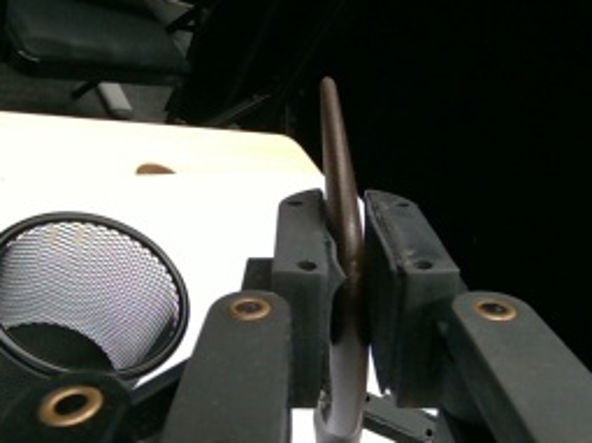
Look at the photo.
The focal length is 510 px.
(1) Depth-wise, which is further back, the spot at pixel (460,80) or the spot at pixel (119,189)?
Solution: the spot at pixel (460,80)
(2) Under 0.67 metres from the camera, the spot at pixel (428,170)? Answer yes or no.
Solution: no
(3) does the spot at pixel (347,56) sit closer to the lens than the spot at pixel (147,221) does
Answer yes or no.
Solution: no
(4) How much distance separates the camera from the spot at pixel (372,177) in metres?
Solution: about 1.4 metres
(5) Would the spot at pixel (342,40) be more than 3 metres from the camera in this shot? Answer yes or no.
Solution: no
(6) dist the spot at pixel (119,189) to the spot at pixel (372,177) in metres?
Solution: about 1.0 metres
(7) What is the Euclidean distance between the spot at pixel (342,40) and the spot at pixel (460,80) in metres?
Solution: about 0.4 metres
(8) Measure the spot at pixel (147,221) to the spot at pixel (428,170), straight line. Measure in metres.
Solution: about 1.0 metres
